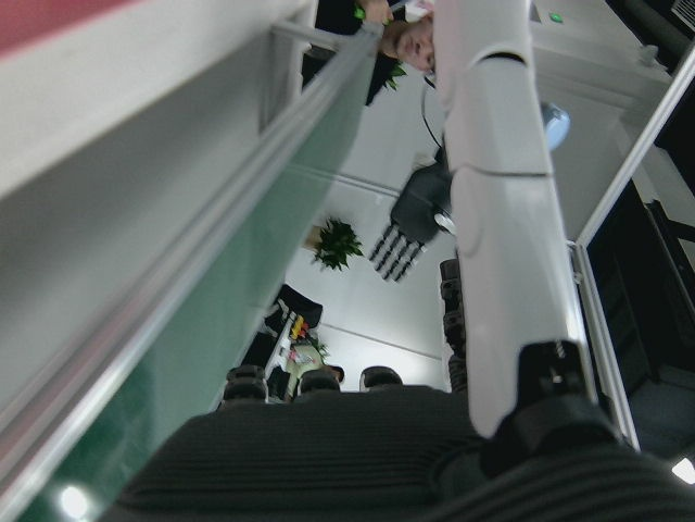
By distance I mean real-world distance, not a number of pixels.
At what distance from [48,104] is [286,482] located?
452 millimetres

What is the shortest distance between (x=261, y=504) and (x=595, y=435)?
2.49 inches

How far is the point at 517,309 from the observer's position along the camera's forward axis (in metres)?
0.12

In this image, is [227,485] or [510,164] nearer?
[227,485]

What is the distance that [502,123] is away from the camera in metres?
0.16

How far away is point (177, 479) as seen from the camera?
0.308 ft

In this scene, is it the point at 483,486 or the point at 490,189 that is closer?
the point at 483,486

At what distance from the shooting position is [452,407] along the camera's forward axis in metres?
0.12

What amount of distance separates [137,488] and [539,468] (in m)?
0.07

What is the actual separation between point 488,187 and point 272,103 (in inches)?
40.64

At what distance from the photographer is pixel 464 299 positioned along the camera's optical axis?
0.14 metres

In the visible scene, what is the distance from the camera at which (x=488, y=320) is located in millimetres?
128

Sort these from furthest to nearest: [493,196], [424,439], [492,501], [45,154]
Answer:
[45,154] → [493,196] → [424,439] → [492,501]

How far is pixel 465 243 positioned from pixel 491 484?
0.07 meters

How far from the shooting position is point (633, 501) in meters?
0.08

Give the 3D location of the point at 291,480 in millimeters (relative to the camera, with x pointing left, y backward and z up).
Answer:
(11, -94, -40)

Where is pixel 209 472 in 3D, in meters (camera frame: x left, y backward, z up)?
(0.026, -0.095, -0.039)

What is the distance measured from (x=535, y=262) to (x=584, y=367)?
0.098 feet

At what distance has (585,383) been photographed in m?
0.11

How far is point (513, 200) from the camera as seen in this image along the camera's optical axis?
0.464 ft

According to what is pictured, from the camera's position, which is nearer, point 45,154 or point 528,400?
point 528,400

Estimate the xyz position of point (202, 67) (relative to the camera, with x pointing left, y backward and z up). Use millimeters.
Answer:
(207, -712, 278)

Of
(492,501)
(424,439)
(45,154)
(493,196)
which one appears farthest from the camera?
(45,154)
